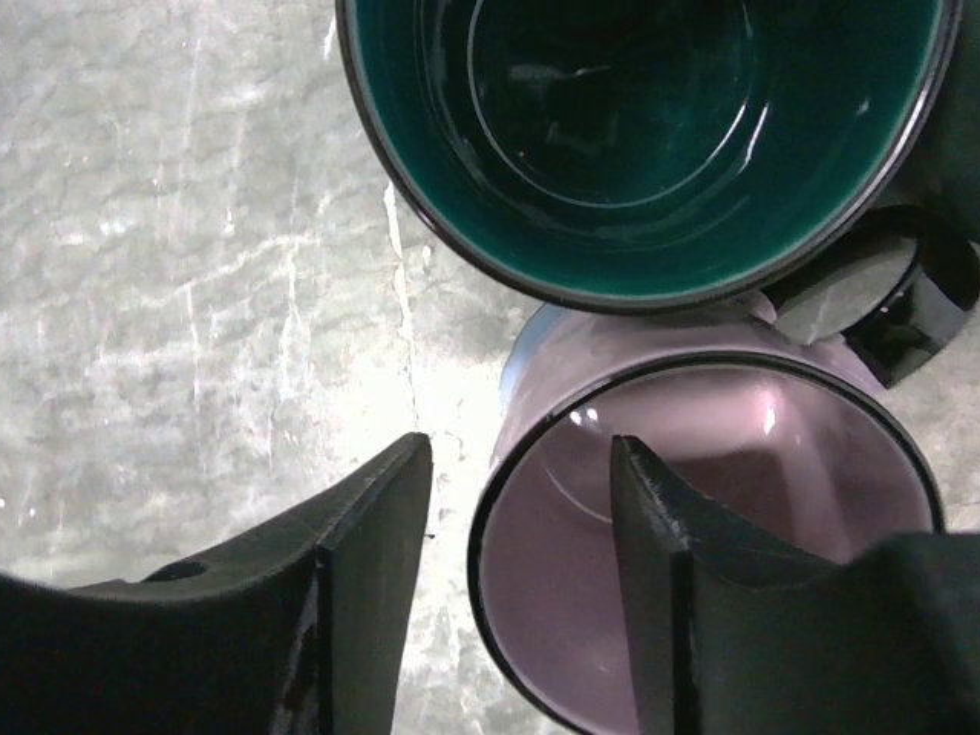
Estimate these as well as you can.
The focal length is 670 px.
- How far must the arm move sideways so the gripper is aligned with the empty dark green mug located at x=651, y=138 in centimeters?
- Right by 3.4cm
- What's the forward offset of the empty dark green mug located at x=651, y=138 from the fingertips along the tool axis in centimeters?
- 8.0cm
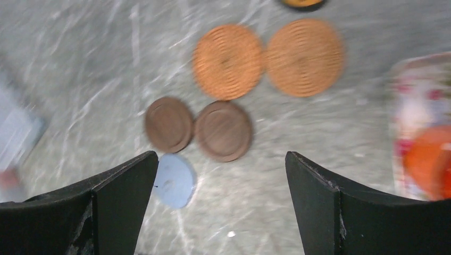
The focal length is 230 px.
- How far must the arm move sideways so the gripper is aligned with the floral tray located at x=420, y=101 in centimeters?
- Right by 22.6cm
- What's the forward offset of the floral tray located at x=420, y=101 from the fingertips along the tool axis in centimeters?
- 11.2cm
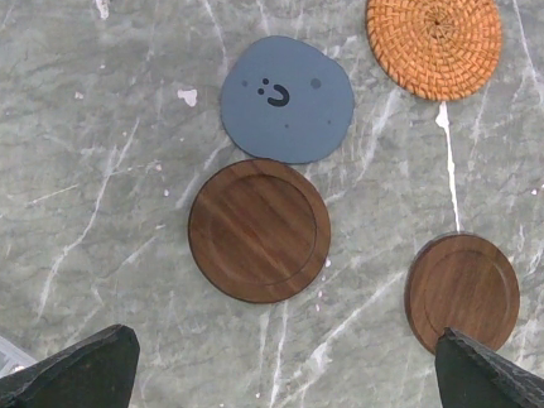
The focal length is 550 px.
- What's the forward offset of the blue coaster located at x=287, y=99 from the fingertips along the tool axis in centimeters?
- 22.9cm
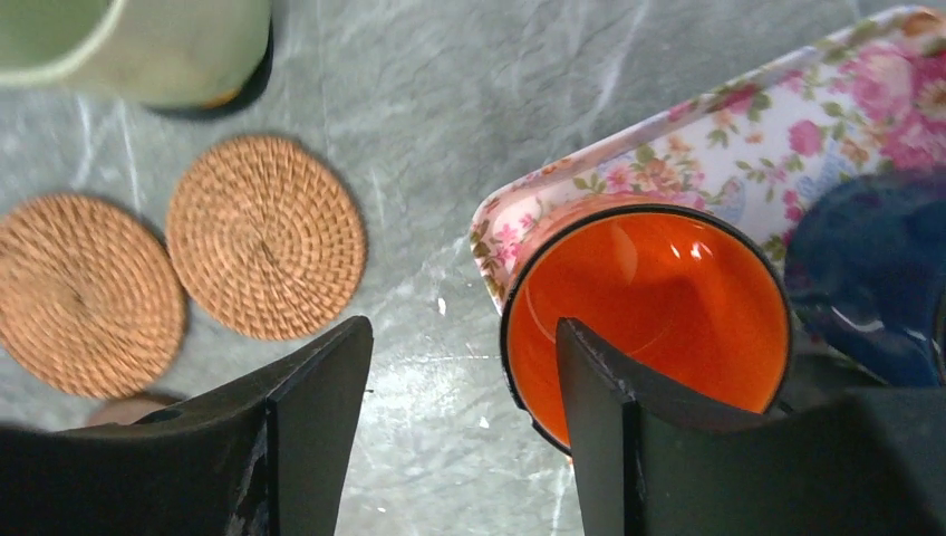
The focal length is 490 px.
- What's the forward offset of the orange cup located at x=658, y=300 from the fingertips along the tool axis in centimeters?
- 4.3cm
